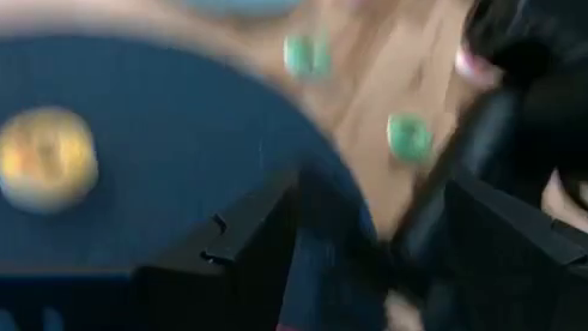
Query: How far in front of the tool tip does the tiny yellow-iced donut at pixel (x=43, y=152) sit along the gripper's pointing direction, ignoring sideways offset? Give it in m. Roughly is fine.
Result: 0.13 metres
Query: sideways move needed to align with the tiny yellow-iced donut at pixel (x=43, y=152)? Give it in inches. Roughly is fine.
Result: 8 inches left
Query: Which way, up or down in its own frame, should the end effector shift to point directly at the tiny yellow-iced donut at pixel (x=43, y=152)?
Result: down
